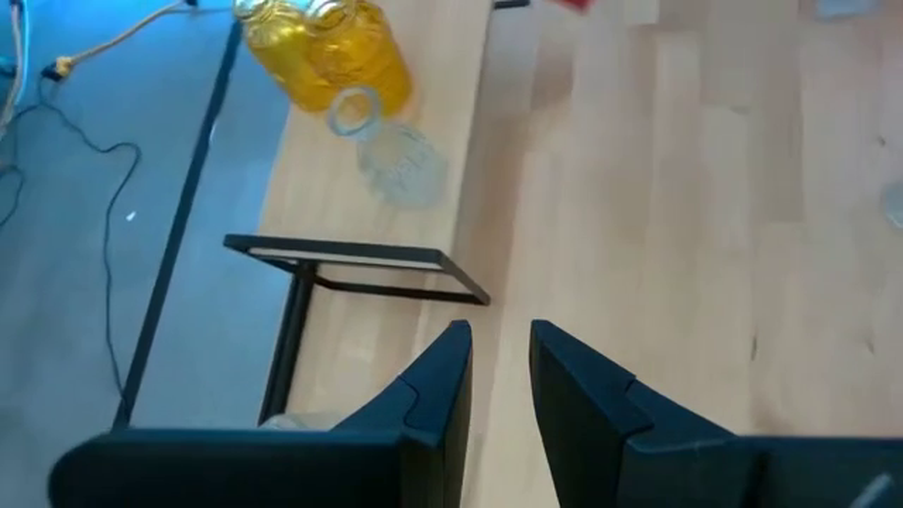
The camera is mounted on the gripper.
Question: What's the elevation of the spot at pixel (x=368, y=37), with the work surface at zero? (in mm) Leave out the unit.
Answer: 219

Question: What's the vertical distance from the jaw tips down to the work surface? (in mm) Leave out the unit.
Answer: 375

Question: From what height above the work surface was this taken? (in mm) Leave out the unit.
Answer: 484

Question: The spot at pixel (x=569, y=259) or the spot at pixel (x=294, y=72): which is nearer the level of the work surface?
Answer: spot at pixel (x=569, y=259)

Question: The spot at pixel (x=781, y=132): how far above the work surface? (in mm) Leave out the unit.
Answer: 0

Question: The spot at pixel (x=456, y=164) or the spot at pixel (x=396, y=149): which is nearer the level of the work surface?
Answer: spot at pixel (x=456, y=164)

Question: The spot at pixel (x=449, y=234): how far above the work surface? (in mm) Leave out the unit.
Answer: 147

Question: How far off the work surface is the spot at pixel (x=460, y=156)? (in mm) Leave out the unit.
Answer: 146

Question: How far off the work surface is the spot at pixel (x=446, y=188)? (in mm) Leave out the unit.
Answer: 146

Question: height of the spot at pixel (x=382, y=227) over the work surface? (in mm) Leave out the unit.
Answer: 147

